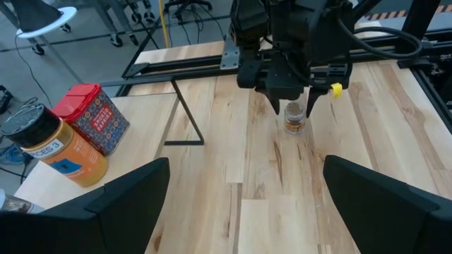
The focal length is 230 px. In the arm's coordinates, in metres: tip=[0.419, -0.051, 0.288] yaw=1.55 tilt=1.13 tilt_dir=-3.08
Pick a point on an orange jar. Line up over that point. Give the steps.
Orange jar: pixel (37, 130)
Going straight down, the gripper lands: below the picture
Gap right in the picture ≈ -0.210 m
Gap up in the picture ≈ 0.093 m
Picture right, in the arm's axes = (cos(yaw), sin(yaw)) = (cos(1.55), sin(1.55)) = (0.021, 1.000)
Picture up, in the arm's axes = (-sin(yaw), cos(yaw)) = (-1.000, 0.021)
Move = gap right × picture right + gap up × picture up = -0.210 × (0.021, 1.000) + 0.093 × (-1.000, 0.021) = (-0.097, -0.208) m
Goal = tip + move = (0.419, -0.051) + (-0.097, -0.208) = (0.322, -0.259) m
Length of the move = √((-0.097)² + (-0.208)²) = 0.230 m
Lined up before moving (within 0.02 m)? 0.230 ≥ 0.02, so no
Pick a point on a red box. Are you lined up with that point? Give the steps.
Red box: pixel (85, 108)
Going straight down, the gripper lands: below the picture
Gap right in the picture ≈ -0.199 m
Gap up in the picture ≈ 0.151 m
Picture right, in the arm's axes = (cos(yaw), sin(yaw)) = (cos(1.55), sin(1.55)) = (0.021, 1.000)
Picture up, in the arm's axes = (-sin(yaw), cos(yaw)) = (-1.000, 0.021)
Move = gap right × picture right + gap up × picture up = -0.199 × (0.021, 1.000) + 0.151 × (-1.000, 0.021) = (-0.155, -0.196) m
Goal = tip + move = (0.419, -0.051) + (-0.155, -0.196) = (0.264, -0.247) m
Length of the move = √((-0.155)² + (-0.196)²) = 0.250 m
Lined up (within 0.02 m)? 0.250 ≥ 0.02, so no
